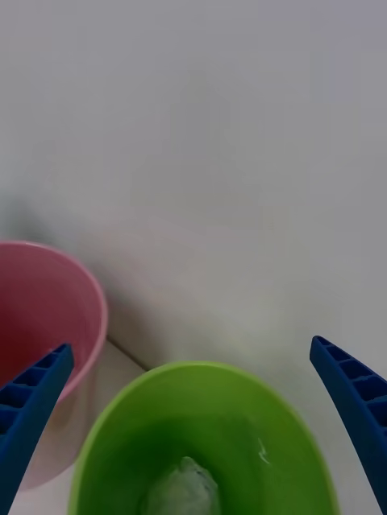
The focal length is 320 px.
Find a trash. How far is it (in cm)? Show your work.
Location: (188, 488)
Edges: (151, 485), (217, 485)
Apparent span = 217 - 151 = 66 px
True span ≈ 6.9 cm
Distance = focal length · true span / apparent span = 320 · 6.9 / 66 = 33.5 cm
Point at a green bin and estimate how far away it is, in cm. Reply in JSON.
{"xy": [201, 434], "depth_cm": 31.2}
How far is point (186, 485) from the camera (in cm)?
32.3
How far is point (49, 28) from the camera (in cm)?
27.5
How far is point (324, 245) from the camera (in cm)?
24.7
